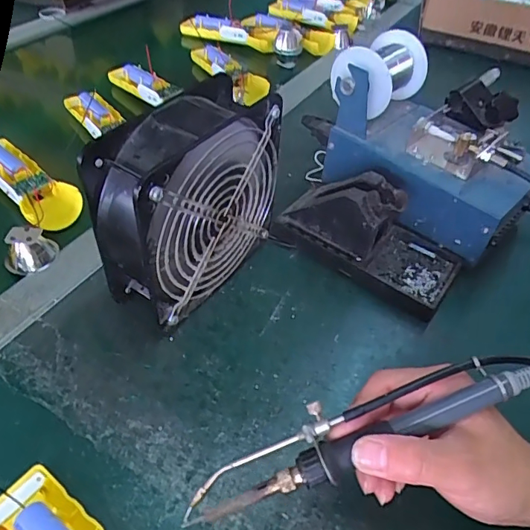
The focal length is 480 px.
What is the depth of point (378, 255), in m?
0.388
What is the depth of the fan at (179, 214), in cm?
37.2
